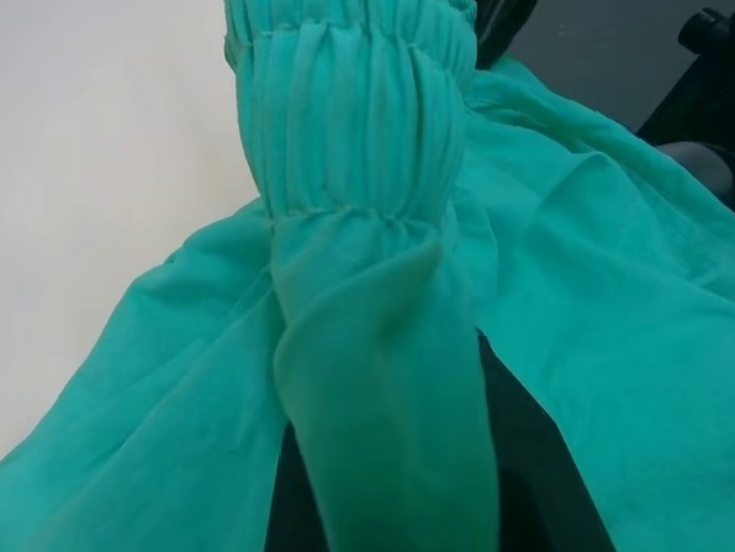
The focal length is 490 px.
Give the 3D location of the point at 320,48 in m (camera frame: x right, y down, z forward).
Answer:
(-0.006, -0.031, 0.066)

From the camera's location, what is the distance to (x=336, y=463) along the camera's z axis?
70 millimetres

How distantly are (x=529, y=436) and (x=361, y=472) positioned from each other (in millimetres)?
24

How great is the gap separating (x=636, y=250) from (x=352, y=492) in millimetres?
109

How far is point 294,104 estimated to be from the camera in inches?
2.60

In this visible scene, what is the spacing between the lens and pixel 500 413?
0.221ft

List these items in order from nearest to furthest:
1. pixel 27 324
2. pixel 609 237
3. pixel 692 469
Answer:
1. pixel 692 469
2. pixel 609 237
3. pixel 27 324

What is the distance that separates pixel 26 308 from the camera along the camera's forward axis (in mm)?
199

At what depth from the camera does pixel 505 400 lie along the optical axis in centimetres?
6.9

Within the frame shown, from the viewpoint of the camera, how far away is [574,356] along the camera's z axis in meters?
0.109

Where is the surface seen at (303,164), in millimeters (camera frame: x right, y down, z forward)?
(-8, -15, 65)

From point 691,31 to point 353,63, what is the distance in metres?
0.660

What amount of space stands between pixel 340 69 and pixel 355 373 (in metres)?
0.043

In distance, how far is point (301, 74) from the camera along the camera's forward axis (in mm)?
66

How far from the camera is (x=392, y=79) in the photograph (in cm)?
6.6

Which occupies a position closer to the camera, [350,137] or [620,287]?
[350,137]

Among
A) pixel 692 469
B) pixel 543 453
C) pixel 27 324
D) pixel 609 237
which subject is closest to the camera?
pixel 543 453

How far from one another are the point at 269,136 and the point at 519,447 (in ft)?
0.175

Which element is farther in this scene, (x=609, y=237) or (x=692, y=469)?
(x=609, y=237)

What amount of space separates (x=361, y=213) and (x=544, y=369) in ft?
0.209

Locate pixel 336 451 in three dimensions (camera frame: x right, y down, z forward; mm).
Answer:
(-5, 25, 70)

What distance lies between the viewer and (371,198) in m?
0.065
